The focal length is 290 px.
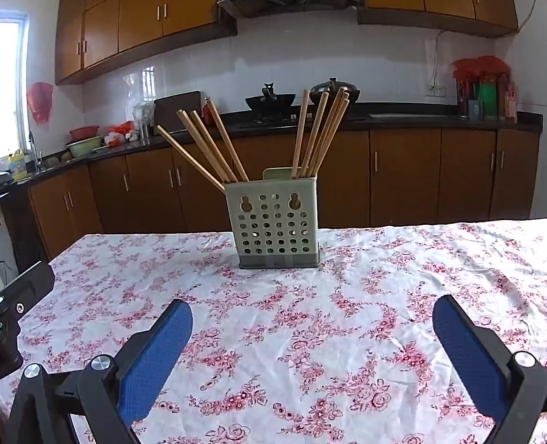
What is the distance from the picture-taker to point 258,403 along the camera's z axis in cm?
22.7

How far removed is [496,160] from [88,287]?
6.206 feet

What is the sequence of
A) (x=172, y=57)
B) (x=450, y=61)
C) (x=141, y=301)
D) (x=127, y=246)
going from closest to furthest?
(x=141, y=301) < (x=127, y=246) < (x=450, y=61) < (x=172, y=57)

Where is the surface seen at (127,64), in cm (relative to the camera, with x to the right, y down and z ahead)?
(-128.5, -129.9, 196.9)

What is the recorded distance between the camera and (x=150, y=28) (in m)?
1.522

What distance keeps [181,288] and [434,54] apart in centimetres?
217.0

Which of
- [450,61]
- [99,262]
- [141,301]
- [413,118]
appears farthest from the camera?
[450,61]

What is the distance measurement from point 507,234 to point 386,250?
268 mm

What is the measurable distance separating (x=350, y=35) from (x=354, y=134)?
89.5 centimetres

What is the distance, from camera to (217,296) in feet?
1.291

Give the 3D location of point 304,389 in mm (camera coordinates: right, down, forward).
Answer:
(25, 156, 237)

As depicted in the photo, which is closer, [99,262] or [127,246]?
[99,262]

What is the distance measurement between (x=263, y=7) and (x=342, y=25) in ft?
1.886

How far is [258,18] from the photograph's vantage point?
5.671 ft

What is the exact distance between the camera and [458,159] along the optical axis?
53.08 inches

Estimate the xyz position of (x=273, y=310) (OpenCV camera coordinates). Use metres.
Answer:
(-0.002, 0.110, 0.354)

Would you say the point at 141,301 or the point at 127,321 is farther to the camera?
the point at 141,301

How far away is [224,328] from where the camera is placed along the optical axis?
1.077 feet

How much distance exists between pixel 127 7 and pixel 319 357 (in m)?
2.354

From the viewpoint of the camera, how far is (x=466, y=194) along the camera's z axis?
1411mm

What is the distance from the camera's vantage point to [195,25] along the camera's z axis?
1.482m

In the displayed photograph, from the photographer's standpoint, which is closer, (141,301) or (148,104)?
(141,301)

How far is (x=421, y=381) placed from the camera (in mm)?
215
